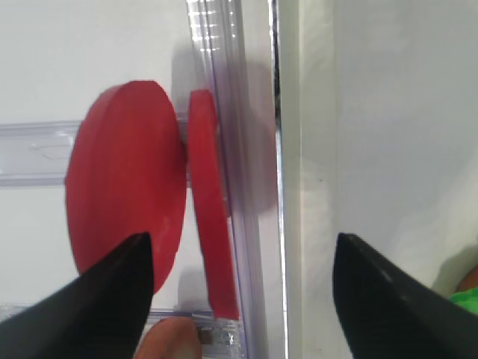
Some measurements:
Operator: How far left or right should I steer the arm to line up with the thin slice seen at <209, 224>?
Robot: 10 mm to the left.
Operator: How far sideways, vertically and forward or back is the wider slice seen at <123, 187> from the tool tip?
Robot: 36 mm to the left, 23 mm up and 1 mm back.
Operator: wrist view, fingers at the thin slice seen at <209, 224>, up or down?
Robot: Up.
